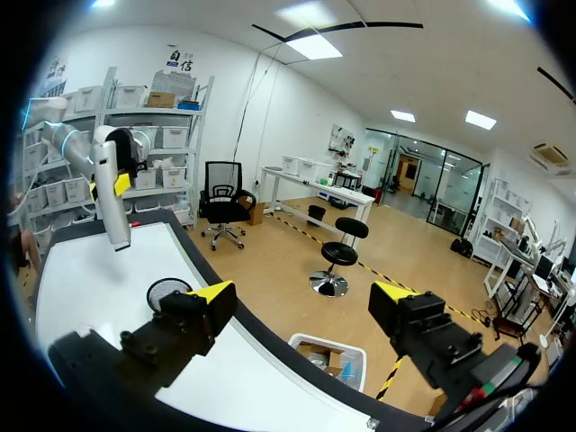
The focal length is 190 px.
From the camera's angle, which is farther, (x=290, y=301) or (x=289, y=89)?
(x=289, y=89)

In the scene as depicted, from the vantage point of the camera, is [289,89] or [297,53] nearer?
[297,53]

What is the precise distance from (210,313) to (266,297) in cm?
148.8

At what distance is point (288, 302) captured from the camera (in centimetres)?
140.0

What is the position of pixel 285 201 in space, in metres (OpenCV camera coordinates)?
(-0.274, -0.307, 3.825)

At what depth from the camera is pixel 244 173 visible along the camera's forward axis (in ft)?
9.338

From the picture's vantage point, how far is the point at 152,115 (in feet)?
4.928

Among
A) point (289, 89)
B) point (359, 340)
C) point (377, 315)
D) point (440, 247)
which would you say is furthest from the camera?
point (440, 247)

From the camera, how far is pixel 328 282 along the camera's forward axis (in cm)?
170.5

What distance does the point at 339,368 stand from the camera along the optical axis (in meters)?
0.655

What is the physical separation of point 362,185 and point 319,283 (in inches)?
164.08

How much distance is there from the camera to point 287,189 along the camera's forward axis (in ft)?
12.390

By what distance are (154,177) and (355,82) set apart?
12.201ft

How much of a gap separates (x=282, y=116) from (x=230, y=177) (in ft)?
5.568

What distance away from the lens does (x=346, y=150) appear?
4.984 meters

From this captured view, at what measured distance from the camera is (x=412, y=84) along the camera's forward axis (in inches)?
87.56

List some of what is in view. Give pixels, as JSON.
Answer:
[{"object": "probe", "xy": [113, 202]}, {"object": "cup", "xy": [168, 292]}]

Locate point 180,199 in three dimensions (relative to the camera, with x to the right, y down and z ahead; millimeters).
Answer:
(-1510, -215, 2066)
